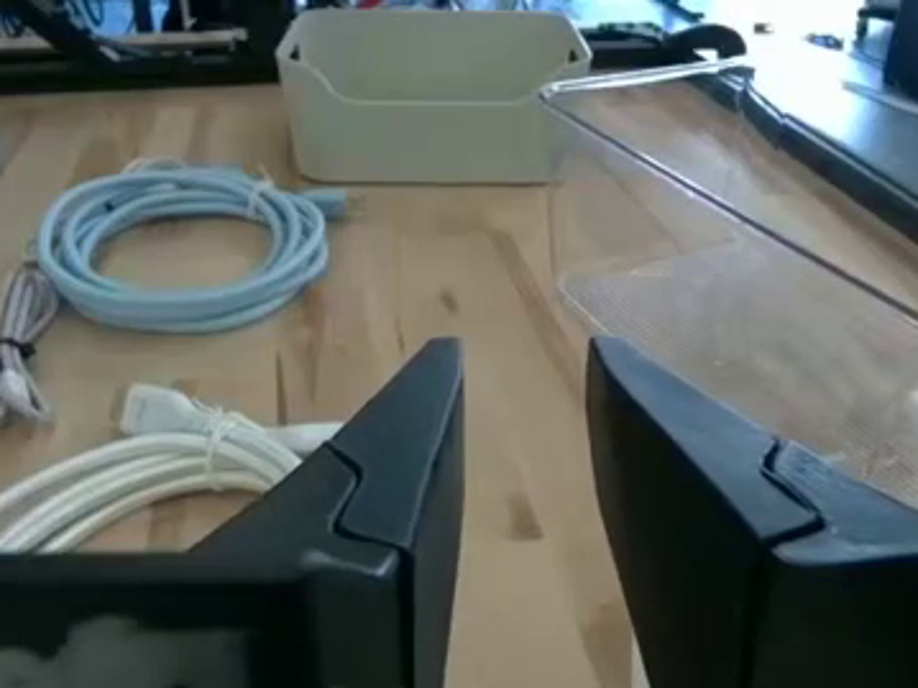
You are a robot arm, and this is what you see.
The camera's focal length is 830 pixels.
> Estimate the left/right move needed to align the gripper with the blue coil at (175, 246).
17.0 cm to the left.
> Moving forward 19 cm along where it's aimed, does the hand stay short of the blue coil at (175, 246)? Yes or no?
Yes.
